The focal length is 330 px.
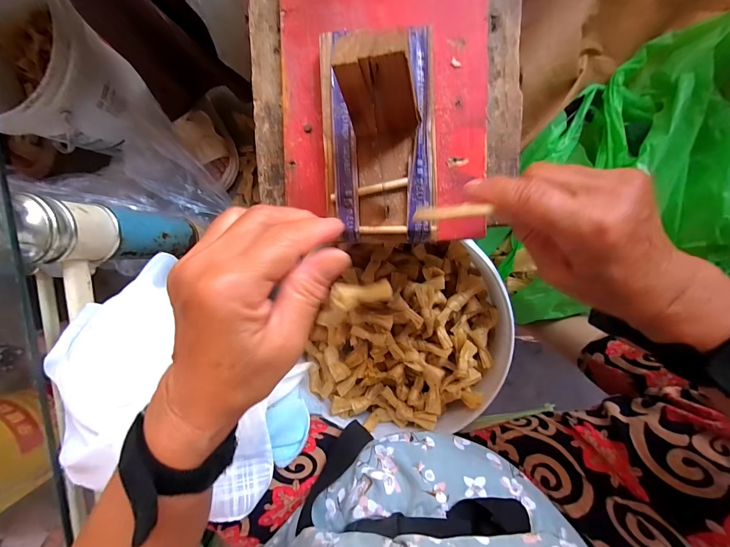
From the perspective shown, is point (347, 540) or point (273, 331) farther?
point (347, 540)

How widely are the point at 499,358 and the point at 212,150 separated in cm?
66.1

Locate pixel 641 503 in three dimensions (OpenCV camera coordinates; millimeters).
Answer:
(255, 213, 303)

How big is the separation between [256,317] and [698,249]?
22.23 inches

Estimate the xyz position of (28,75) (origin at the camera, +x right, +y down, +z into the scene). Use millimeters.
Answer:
(-617, -363, 594)

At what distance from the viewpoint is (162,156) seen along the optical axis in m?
0.631

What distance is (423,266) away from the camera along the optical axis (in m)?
0.416

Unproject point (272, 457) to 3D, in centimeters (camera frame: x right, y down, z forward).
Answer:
(-9.6, 19.0, 33.2)

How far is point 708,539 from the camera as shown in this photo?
27.6cm

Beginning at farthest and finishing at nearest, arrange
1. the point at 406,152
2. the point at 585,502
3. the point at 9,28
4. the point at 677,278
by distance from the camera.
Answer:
the point at 9,28 > the point at 585,502 > the point at 406,152 > the point at 677,278

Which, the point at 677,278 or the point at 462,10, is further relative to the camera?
the point at 462,10

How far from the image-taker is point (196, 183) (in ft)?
2.235

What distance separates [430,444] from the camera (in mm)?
328

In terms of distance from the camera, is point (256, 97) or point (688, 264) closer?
point (688, 264)

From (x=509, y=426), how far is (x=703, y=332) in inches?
11.00

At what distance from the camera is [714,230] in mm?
409

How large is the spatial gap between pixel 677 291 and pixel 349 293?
0.683 feet

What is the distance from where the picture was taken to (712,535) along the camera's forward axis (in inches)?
10.84

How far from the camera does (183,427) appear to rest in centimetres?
17.3

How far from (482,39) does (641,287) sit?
215mm

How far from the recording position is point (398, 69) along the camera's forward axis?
193mm

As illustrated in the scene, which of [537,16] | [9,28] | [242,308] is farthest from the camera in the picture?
[9,28]
